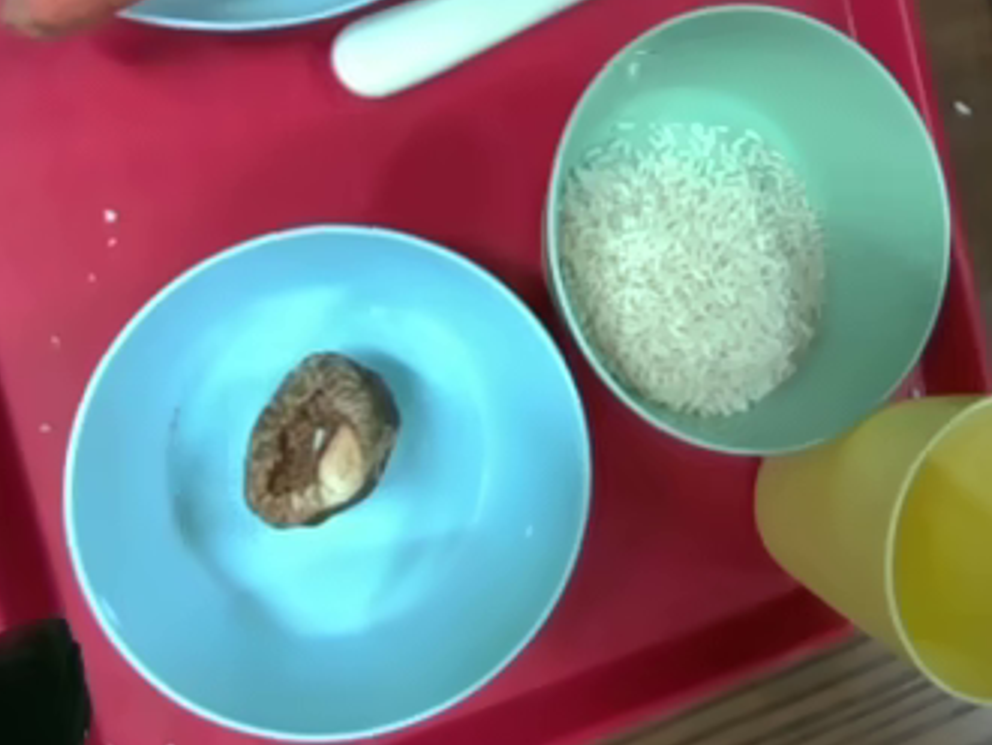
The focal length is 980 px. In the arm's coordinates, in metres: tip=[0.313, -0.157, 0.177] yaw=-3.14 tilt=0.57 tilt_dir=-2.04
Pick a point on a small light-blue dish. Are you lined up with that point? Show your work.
Small light-blue dish: pixel (461, 515)
Going straight down, the gripper lands at: (387, 477)
Gap right in the picture ≈ 0.023 m
Gap up in the picture ≈ -0.013 m
Picture right, in the arm's axes = (cos(yaw), sin(yaw)) = (cos(-3.14), sin(-3.14)) = (-1.000, -0.002)
Picture up, in the arm's axes = (-sin(yaw), cos(yaw)) = (0.002, -1.000)
Move = gap right × picture right + gap up × picture up = 0.023 × (-1.000, -0.002) + (-0.013) × (0.002, -1.000) = (-0.023, 0.013) m
Goal = tip + move = (0.313, -0.157) + (-0.023, 0.013) = (0.290, -0.144) m
Distance to move = √((-0.023)² + 0.013²) = 0.026 m
Lined up (within 0.02 m)? 0.026 ≥ 0.02, so no
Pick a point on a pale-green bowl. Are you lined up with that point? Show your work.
Pale-green bowl: pixel (747, 229)
Going straight down, the gripper lands at: (387, 477)
Gap right in the picture ≈ 0.109 m
Gap up in the picture ≈ 0.071 m
Picture right, in the arm's axes = (cos(yaw), sin(yaw)) = (cos(-3.14), sin(-3.14)) = (-1.000, -0.002)
Picture up, in the arm's axes = (-sin(yaw), cos(yaw)) = (0.002, -1.000)
Move = gap right × picture right + gap up × picture up = 0.109 × (-1.000, -0.002) + 0.071 × (0.002, -1.000) = (-0.109, -0.071) m
Goal = tip + move = (0.313, -0.157) + (-0.109, -0.071) = (0.204, -0.228) m
Distance to move = √((-0.109)² + (-0.071)²) = 0.130 m
Lined up (within 0.02 m)? 0.130 ≥ 0.02, so no
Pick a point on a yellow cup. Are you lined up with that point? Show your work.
Yellow cup: pixel (948, 542)
Going straight down, the gripper lands at: (387, 477)
Gap right in the picture ≈ 0.166 m
Gap up in the picture ≈ -0.022 m
Picture right, in the arm's axes = (cos(yaw), sin(yaw)) = (cos(-3.14), sin(-3.14)) = (-1.000, -0.002)
Picture up, in the arm's axes = (-sin(yaw), cos(yaw)) = (0.002, -1.000)
Move = gap right × picture right + gap up × picture up = 0.166 × (-1.000, -0.002) + (-0.022) × (0.002, -1.000) = (-0.166, 0.022) m
Goal = tip + move = (0.313, -0.157) + (-0.166, 0.022) = (0.147, -0.135) m
Distance to move = √((-0.166)² + 0.022²) = 0.167 m
Lined up (within 0.02 m)? 0.167 ≥ 0.02, so no
